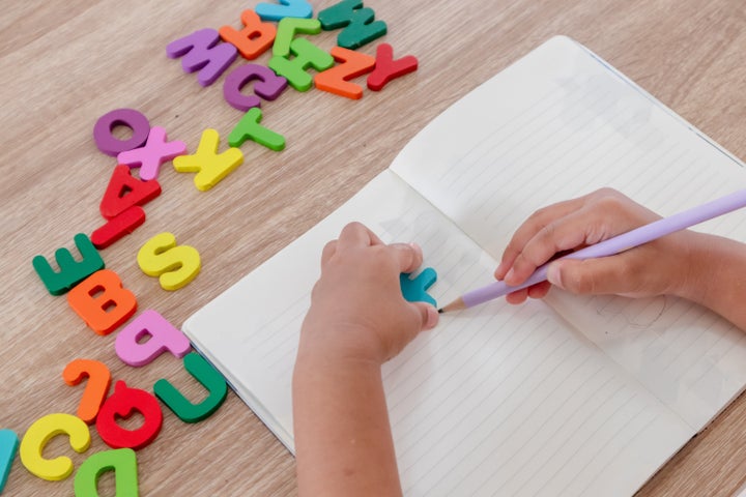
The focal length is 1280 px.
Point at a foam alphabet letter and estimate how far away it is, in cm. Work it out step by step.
Location: (153, 343)
Endpoints: (115, 344), (185, 337)
Span in the image = sqrt((185 - 115)^2 + (344 - 337)^2) = 70 px
Actual span ≈ 3.9 cm
Depth = focal length * actual span / span in the image = 1280 * 3.9 / 70 = 71.3 cm
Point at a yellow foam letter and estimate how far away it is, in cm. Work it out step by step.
Location: (45, 436)
Endpoints: (28, 469), (79, 418)
Span in the image = sqrt((79 - 28)^2 + (469 - 418)^2) = 72 px
Actual span ≈ 3.7 cm
Depth = focal length * actual span / span in the image = 1280 * 3.7 / 72 = 65.8 cm
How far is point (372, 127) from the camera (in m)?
0.77
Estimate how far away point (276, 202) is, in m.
0.75
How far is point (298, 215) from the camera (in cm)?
74.0
